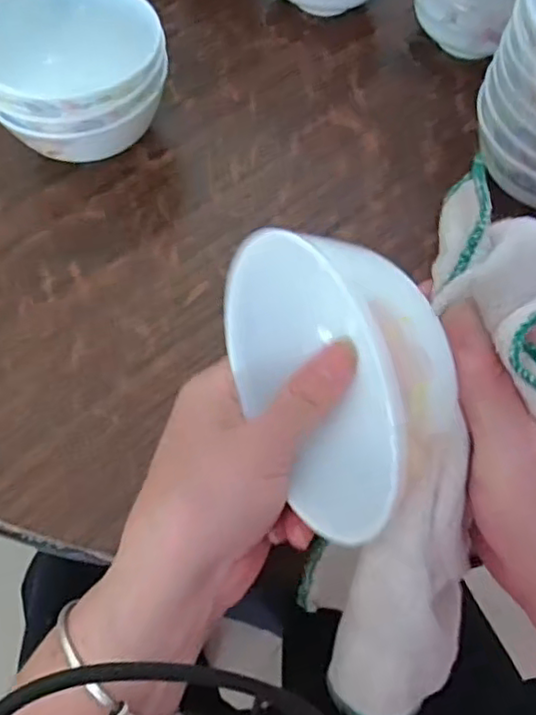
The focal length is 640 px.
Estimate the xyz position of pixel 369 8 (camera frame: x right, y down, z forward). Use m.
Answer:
(0.080, -0.275, 0.483)

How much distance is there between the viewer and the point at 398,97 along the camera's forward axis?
44.6 cm

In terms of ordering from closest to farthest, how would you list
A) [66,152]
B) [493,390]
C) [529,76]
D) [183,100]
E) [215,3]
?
1. [493,390]
2. [529,76]
3. [66,152]
4. [183,100]
5. [215,3]

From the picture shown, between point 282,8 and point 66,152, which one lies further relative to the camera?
point 282,8

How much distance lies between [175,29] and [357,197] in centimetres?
19.8

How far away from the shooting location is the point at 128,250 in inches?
15.06

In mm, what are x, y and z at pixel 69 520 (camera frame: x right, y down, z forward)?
(-96, 78, 318)

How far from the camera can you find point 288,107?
436 mm

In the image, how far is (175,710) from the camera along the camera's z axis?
0.264 metres

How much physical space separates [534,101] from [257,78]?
8.06 inches

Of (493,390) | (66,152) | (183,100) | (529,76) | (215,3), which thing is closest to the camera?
(493,390)

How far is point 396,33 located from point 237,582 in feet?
1.372

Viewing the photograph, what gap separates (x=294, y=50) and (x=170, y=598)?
387mm

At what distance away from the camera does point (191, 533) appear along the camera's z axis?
0.237 metres

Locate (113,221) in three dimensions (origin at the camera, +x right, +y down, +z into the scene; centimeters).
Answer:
(-9.6, -8.5, 39.2)

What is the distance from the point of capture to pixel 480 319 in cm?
23.5

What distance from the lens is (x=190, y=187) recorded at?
40.3 cm

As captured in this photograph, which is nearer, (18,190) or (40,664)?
(40,664)

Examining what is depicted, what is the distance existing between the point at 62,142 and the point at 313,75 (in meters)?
0.192

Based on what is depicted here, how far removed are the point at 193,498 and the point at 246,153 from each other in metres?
0.258

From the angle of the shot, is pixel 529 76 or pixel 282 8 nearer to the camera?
pixel 529 76

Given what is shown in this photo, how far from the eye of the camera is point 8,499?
0.320 meters

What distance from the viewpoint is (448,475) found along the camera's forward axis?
23.4 cm
